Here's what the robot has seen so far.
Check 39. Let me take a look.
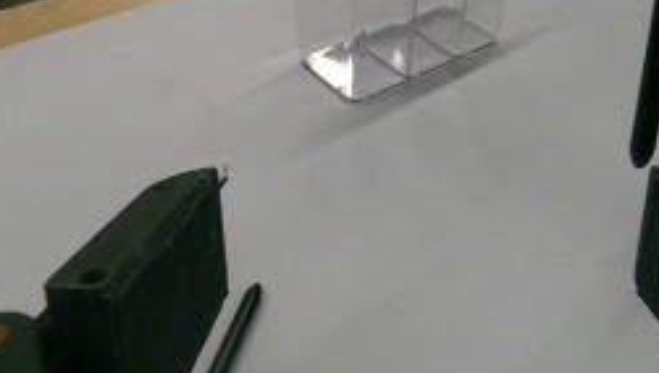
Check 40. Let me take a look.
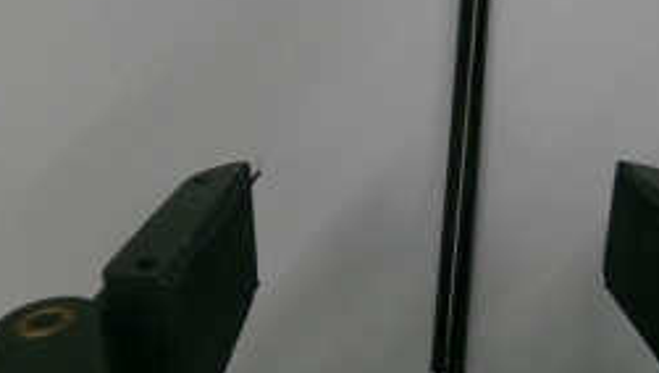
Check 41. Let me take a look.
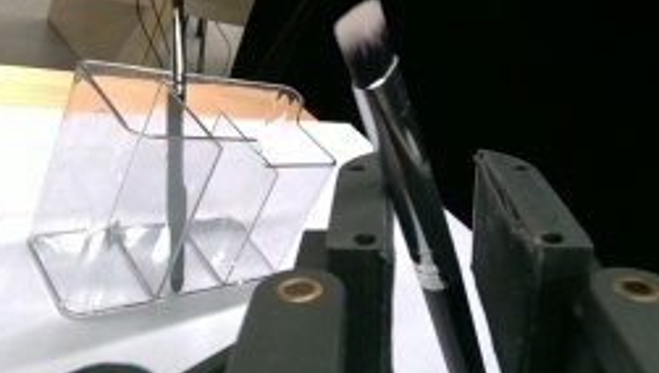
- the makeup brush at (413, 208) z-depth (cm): 8.7
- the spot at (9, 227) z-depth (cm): 29.8
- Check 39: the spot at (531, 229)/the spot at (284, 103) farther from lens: spot at (284, 103)
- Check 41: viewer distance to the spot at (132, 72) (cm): 26.8
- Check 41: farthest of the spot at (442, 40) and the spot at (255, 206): spot at (442, 40)
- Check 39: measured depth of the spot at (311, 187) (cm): 28.5
